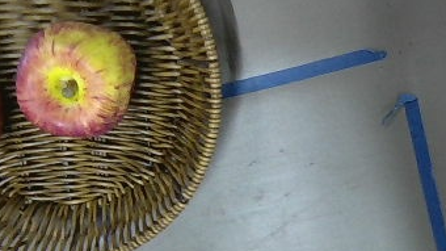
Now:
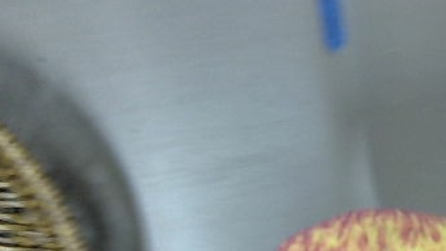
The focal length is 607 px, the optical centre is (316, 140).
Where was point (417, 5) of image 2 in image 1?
out of view
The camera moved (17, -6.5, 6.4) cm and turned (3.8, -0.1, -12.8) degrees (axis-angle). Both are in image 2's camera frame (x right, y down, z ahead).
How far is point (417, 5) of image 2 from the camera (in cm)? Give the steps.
In image 1: out of view, so can't triangulate
Depth by eye ≈ 26.2 cm
